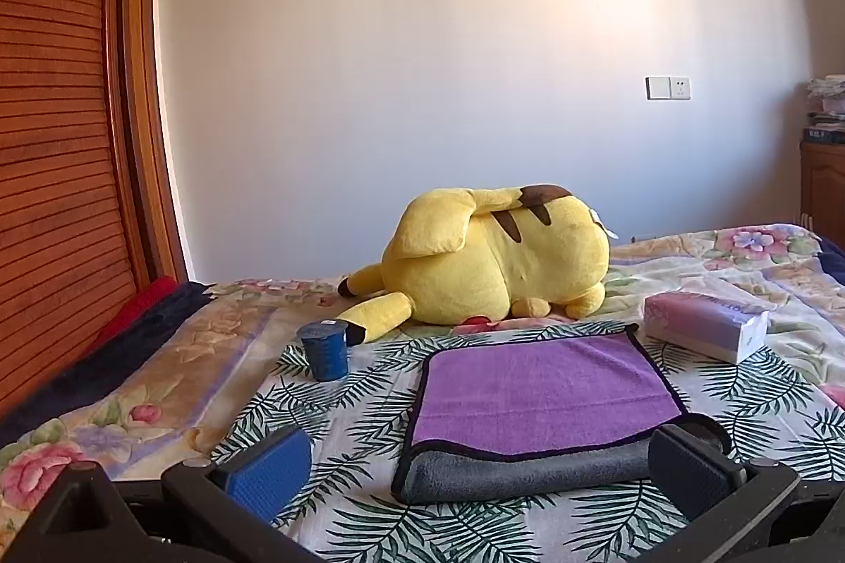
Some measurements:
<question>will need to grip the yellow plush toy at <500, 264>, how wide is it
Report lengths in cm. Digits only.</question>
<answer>22.4</answer>
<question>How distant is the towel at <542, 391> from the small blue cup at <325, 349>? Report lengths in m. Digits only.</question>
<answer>0.279</answer>
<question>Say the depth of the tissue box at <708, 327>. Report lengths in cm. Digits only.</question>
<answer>62.7</answer>
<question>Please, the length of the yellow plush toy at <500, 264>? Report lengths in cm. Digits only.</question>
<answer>39.0</answer>
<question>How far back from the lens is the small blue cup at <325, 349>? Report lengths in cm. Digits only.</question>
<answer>65.0</answer>
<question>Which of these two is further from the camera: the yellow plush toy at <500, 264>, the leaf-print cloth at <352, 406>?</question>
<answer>yellow plush toy</answer>
